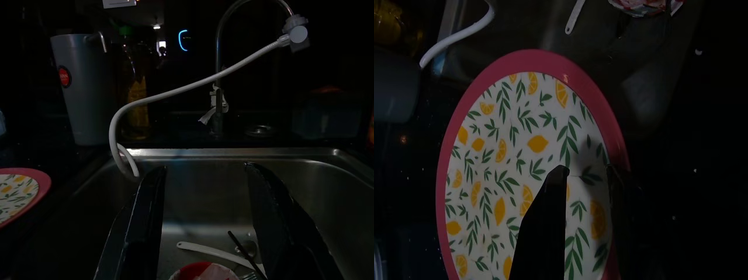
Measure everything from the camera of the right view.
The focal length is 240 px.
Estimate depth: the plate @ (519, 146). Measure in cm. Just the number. 18.3
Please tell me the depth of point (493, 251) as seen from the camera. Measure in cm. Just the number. 18.9
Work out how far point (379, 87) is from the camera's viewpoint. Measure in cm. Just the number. 33.4
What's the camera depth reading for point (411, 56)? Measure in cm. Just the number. 39.8
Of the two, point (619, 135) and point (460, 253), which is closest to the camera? point (619, 135)
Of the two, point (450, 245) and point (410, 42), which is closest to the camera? point (450, 245)
